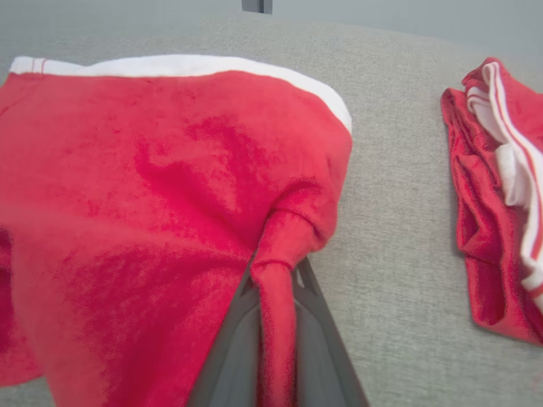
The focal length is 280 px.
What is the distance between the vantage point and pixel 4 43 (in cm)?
25.1

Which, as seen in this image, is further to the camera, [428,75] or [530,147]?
[428,75]

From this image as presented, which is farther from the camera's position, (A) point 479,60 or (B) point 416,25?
(B) point 416,25

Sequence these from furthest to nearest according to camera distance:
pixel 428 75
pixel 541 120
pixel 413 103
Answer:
1. pixel 428 75
2. pixel 413 103
3. pixel 541 120

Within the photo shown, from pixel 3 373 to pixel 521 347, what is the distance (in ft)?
0.72

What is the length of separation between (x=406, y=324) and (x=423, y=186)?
0.08 meters

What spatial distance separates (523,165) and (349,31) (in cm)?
23.0

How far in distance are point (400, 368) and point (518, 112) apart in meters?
0.17

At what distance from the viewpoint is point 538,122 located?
0.17 m

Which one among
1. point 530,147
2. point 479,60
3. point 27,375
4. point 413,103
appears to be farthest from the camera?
point 479,60

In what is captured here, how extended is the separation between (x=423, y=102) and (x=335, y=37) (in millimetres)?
124

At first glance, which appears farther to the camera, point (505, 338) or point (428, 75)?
point (428, 75)

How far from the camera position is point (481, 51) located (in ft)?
0.95

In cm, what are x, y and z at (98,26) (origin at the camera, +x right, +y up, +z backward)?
(-16.5, 16.8, -27.2)

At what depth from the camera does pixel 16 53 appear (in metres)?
0.24

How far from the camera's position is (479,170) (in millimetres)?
152

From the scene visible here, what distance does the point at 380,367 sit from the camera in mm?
106

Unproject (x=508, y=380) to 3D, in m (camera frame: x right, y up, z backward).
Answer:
(0.097, -0.072, -0.104)

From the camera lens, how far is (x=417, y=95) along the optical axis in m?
0.22

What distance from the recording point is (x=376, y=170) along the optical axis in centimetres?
16.5

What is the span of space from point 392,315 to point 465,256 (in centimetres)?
5.1

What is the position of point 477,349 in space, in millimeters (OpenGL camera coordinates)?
(87, -62, -111)

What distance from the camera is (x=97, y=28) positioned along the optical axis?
0.27m
